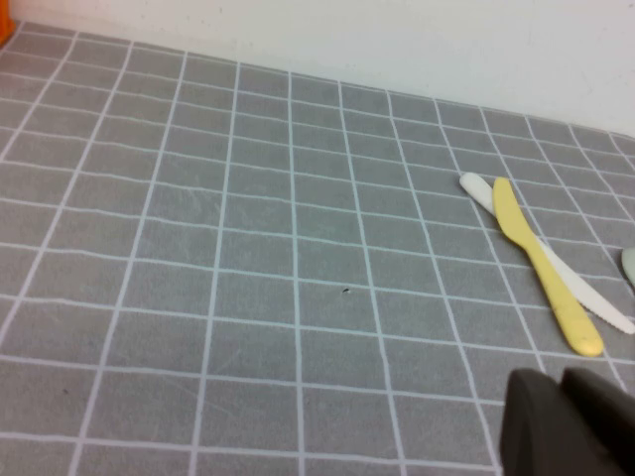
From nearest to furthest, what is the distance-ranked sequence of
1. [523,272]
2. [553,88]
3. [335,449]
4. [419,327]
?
1. [335,449]
2. [419,327]
3. [523,272]
4. [553,88]

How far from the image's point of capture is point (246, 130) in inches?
20.02

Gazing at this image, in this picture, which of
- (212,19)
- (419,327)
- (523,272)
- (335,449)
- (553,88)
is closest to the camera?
(335,449)

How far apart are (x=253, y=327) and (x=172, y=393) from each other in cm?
6.2

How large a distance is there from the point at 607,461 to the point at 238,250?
32.3 cm

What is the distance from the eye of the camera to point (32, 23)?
1.833 ft

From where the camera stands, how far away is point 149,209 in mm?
404

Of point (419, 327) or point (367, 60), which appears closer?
point (419, 327)

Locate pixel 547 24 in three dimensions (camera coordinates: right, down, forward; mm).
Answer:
(220, -216, 576)

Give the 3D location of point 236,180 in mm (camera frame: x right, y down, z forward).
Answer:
(-59, -53, 451)

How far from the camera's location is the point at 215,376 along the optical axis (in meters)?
0.314

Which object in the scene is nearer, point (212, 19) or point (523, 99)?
point (212, 19)

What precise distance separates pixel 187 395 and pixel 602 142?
0.527m

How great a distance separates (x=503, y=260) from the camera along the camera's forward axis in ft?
1.462

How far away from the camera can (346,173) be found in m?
0.489

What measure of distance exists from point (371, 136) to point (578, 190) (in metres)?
0.194

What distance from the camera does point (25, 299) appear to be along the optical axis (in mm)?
324

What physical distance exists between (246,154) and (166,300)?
0.175 m

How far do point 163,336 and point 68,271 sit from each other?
71 mm

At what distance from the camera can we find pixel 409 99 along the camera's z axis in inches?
24.23

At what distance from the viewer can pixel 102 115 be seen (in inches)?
18.72

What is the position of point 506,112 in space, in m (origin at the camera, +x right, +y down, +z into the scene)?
(0.201, -0.146, 0.638)

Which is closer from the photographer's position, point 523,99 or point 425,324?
point 425,324
